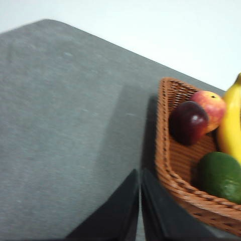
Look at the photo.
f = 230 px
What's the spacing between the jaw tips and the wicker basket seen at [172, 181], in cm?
about 10.3 cm
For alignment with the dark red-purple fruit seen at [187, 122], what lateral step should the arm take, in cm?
right 7.1 cm
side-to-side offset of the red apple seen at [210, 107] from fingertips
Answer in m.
right 0.118 m
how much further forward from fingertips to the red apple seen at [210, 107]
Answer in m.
about 0.264 m
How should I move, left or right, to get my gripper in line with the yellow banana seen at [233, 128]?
right
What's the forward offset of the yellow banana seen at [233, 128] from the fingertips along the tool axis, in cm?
about 25.7 cm
